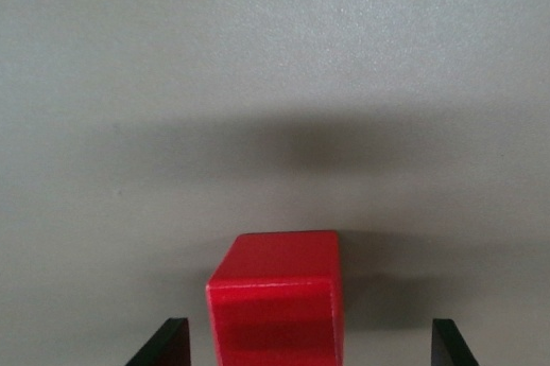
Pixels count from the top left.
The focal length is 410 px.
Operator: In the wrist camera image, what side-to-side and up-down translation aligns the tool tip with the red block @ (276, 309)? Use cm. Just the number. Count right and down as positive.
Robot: [-1.2, -1.4]
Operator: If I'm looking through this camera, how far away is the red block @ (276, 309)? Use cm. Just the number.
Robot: 15.0
